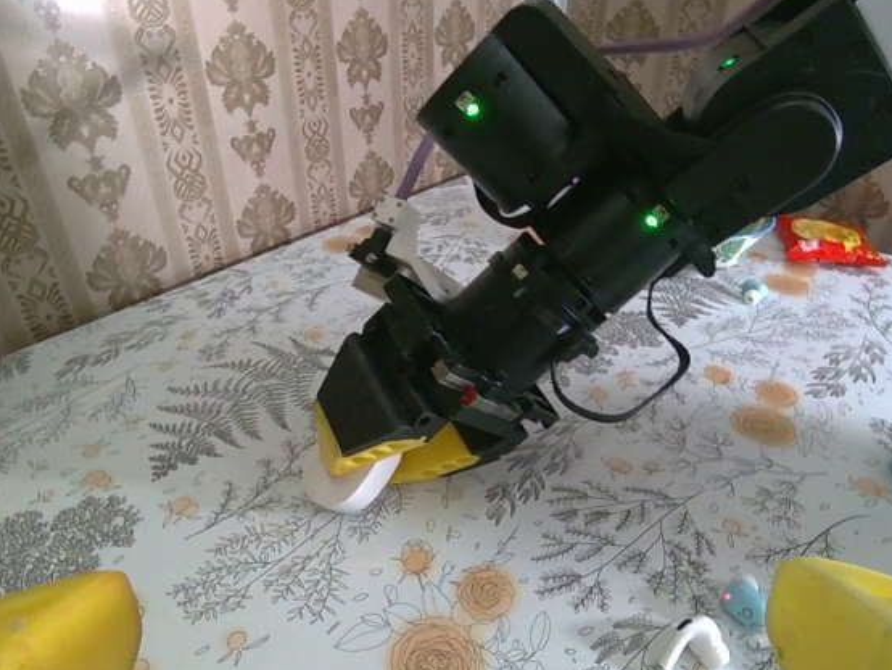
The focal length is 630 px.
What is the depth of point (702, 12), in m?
0.675
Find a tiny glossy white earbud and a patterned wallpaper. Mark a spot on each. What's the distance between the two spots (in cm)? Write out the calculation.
Tiny glossy white earbud: at (699, 633), depth ≈ 26.7 cm
Patterned wallpaper: at (128, 137), depth ≈ 48.6 cm
Offset in the image plane ≈ 46.1 cm
Depth offset = 48.6 - 26.7 = 21.9 cm
Straight-line distance = √(offset in the image plane² + depth offset²) = √(46.1² + 21.9²) = 51.0 cm
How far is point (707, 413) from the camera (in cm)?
41.0
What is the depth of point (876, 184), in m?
0.637
